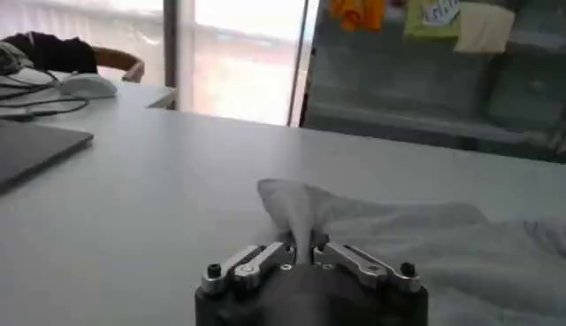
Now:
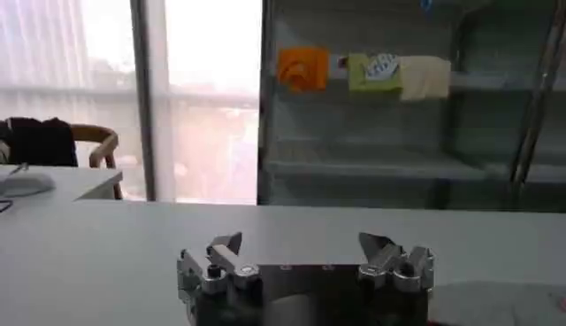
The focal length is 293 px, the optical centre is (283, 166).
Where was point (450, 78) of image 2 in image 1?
[509, 32]
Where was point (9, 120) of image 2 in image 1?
[30, 35]
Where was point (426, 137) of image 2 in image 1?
[460, 98]
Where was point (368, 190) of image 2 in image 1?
hidden
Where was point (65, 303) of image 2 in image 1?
[191, 187]
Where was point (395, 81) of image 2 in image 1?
[453, 29]
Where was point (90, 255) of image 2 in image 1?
[191, 153]
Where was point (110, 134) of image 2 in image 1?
[136, 61]
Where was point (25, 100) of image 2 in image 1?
[40, 15]
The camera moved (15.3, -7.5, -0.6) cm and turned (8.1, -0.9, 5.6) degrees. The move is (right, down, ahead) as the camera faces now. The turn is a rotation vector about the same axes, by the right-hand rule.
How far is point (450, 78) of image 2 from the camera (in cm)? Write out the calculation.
In image 1: (509, 32)
Lens distortion: small
Without the rotation = (509, 32) rotated by (-8.1, 0.9, -5.6) degrees = (492, 58)
Shift in x = 492 − 450 = 42 px
Pixels from centre = 492 − 283 = 209 px
Depth = (focal length × move right − pixels from centre × move ahead) ÷ shift = (293 × 15.3 − 209 × (-0.6)) ÷ 42 = (4482.9 − (-125.4)) ÷ 42 = 4608.3 ÷ 42 = 109.7 cm
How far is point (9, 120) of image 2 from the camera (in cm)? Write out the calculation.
In image 1: (30, 35)
Lens distortion: small
Without the rotation = (30, 35) rotated by (-8.1, 0.9, -5.6) degrees = (40, 106)
Shift in x = 40 − 9 = 31 px
Pixels from centre = 40 − 283 = -243 px
Depth = (focal length × move right − pixels from centre × move ahead) ÷ shift = (293 × 15.3 − (-243) × (-0.6)) ÷ 31 = (4482.9 − 145.8) ÷ 31 = 4337.1 ÷ 31 = 139.9 cm
